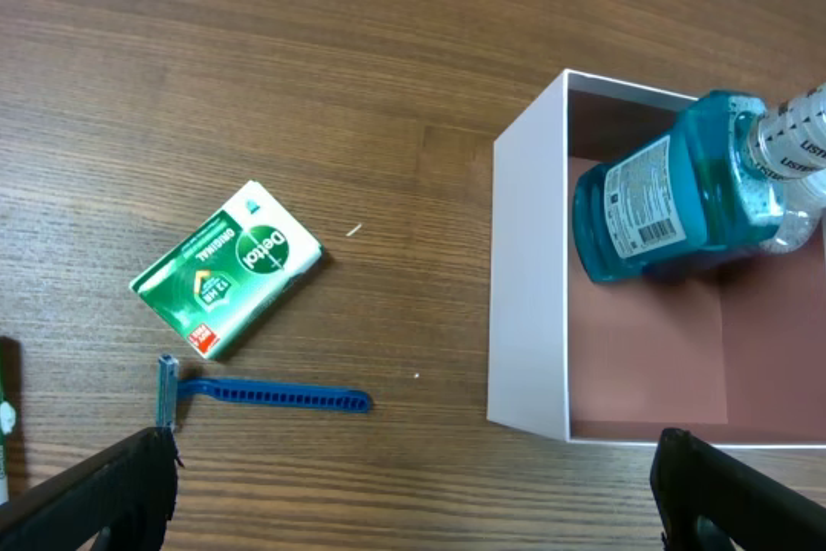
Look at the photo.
(1) After a vertical flip of this frame, where would the green soap carton at (x=224, y=274) appear: right or left?
Solution: Left.
(2) Tapping the green soap carton at (x=224, y=274) on its right edge sends it which way, away from the centre or toward the centre of the image?
Solution: Away from the centre.
